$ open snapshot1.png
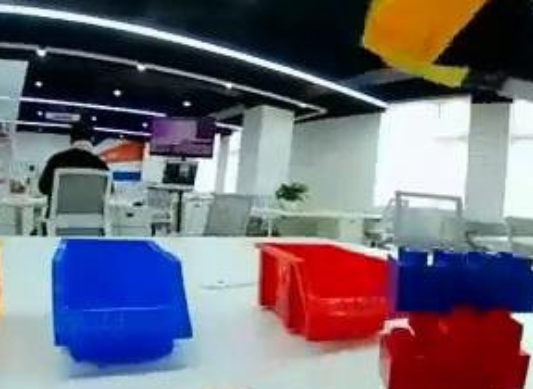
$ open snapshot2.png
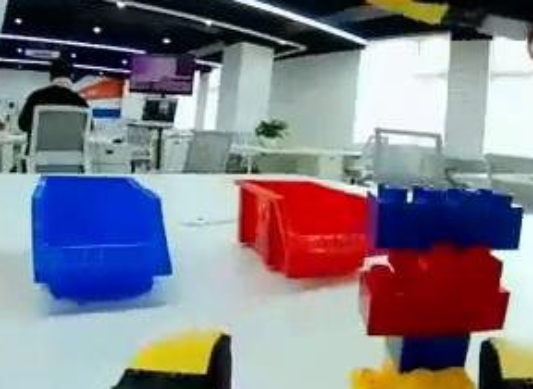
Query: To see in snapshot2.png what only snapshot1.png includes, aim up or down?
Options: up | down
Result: up
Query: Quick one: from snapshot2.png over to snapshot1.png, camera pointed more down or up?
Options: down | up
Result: up
